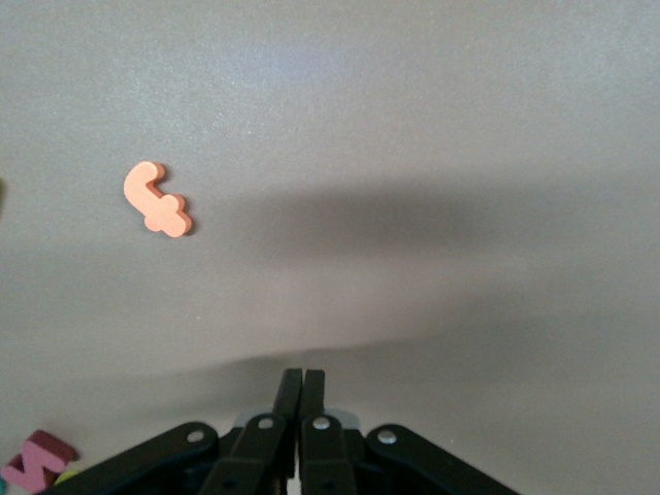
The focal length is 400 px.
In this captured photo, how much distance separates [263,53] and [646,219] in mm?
176

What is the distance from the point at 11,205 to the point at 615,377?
0.279m

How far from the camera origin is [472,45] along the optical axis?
15.6 cm

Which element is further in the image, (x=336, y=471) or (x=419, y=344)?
(x=419, y=344)

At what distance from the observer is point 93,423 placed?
0.606 feet

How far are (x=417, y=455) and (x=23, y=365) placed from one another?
17.7 centimetres

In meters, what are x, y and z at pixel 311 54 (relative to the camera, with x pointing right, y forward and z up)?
(-0.008, 0.155, 0.076)

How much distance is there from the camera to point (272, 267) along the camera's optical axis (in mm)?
172

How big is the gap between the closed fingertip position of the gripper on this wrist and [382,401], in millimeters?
43

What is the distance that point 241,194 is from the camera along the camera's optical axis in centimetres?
16.5

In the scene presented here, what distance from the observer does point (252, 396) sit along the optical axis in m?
0.184

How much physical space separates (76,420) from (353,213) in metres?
0.160

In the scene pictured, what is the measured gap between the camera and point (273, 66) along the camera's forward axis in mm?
155

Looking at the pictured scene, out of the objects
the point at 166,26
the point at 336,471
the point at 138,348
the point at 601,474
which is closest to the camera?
the point at 336,471

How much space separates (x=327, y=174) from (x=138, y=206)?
0.076 metres

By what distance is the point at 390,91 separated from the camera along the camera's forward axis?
158mm

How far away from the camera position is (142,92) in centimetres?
15.5

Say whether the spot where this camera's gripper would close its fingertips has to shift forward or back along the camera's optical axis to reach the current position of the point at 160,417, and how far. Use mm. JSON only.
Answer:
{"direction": "forward", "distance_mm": 21}

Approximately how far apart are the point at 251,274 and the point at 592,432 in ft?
0.598

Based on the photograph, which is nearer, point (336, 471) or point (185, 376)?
point (336, 471)

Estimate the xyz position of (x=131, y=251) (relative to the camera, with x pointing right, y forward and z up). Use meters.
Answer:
(-0.085, 0.168, -0.001)

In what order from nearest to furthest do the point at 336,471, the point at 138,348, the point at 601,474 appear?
1. the point at 336,471
2. the point at 138,348
3. the point at 601,474

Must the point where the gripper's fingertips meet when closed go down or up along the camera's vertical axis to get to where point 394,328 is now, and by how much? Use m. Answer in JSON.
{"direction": "up", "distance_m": 0.024}

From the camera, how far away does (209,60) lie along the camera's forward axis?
0.154m

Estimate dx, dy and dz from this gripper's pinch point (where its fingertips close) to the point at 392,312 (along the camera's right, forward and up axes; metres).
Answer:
(0.037, 0.014, 0.031)

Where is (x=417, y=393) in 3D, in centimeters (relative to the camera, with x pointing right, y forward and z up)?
(4.0, 18.6, -6.8)

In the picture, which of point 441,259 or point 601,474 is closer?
point 441,259
